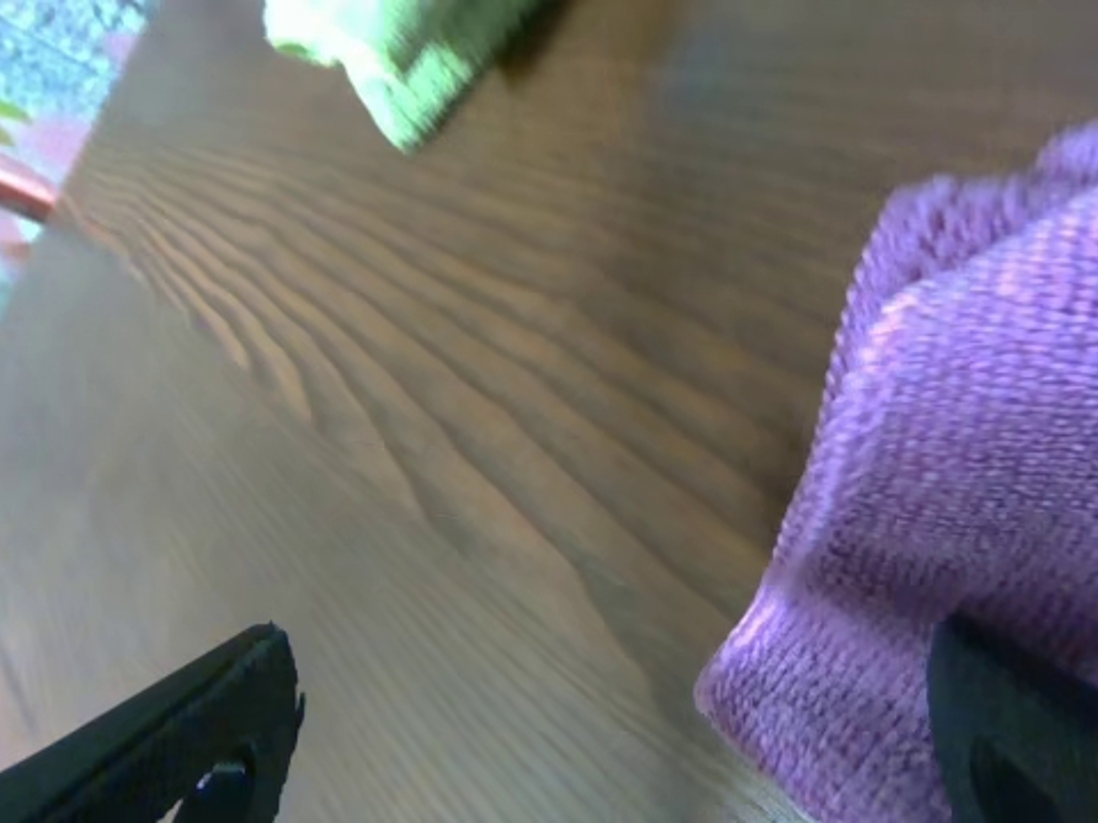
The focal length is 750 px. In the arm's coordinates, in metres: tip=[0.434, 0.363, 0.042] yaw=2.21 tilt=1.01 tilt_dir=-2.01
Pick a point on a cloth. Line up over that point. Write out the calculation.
Cloth: at (412, 46)
Where the gripper would land: (722, 691)
Error right in the picture ≈ -0.074 m
Error up in the picture ≈ 0.174 m
Picture right, in the arm's axes = (cos(yaw), sin(yaw)) = (cos(2.21), sin(2.21)) = (-0.597, 0.803)
Picture up, in the arm's axes = (-sin(yaw), cos(yaw)) = (-0.803, -0.597)
Move = error right × picture right + error up × picture up = -0.074 × (-0.597, 0.803) + 0.174 × (-0.803, -0.597) = (-0.096, -0.163) m
Target = tip + move = (0.434, 0.363) + (-0.096, -0.163) = (0.338, 0.200) m
Length of the move = √((-0.096)² + (-0.163)²) = 0.189 m
Lined up before moving (within 0.02 m)? 0.189 ≥ 0.02, so no
